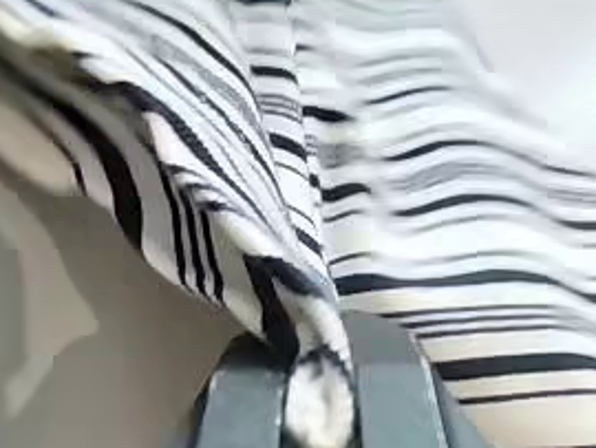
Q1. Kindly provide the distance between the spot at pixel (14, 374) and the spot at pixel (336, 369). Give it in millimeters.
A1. 74 mm

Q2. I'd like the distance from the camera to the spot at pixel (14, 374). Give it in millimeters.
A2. 122 mm

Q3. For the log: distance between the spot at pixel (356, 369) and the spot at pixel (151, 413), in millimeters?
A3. 71 mm

